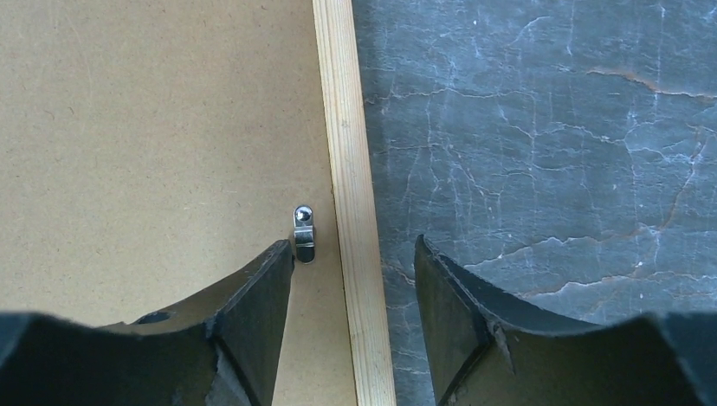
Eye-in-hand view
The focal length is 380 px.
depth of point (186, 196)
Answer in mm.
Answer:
160 millimetres
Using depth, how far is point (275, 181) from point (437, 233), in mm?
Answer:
74 millimetres
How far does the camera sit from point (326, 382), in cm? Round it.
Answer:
16 centimetres
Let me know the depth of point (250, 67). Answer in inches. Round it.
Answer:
6 inches
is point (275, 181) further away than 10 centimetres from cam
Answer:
yes
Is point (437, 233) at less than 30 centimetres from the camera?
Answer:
yes
